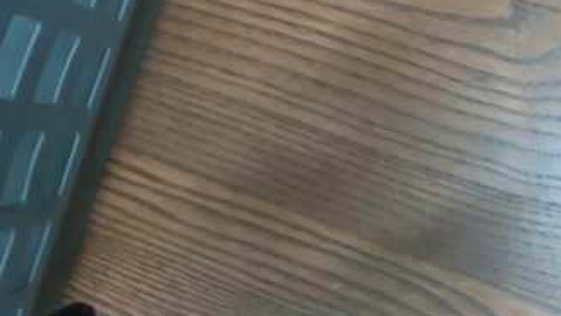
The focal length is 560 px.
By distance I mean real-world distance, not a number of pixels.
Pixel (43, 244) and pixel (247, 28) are 4.9 in apart.
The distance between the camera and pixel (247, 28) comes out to 10.5 in.
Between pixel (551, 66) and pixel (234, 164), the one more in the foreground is pixel (551, 66).
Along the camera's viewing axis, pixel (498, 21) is 9.2 in out.
